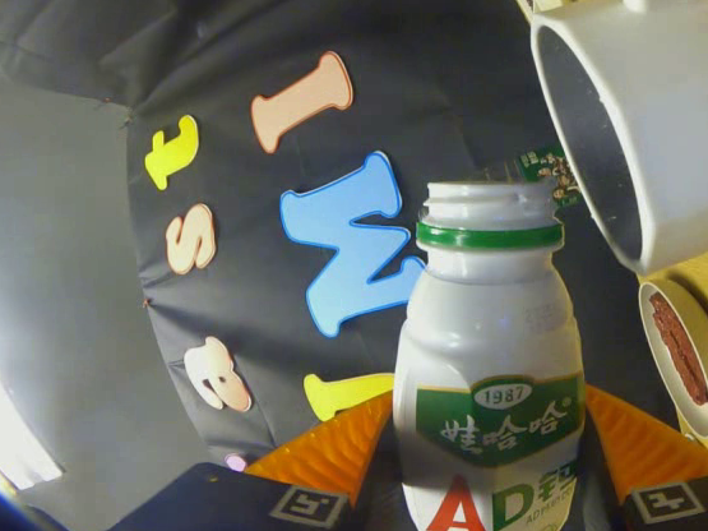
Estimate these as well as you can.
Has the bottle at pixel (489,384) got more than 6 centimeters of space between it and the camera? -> yes
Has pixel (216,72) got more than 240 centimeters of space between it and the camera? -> no
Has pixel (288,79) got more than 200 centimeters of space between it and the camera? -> no
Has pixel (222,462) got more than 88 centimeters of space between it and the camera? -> yes
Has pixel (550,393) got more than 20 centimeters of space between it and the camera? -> no
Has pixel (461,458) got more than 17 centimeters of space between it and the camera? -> no
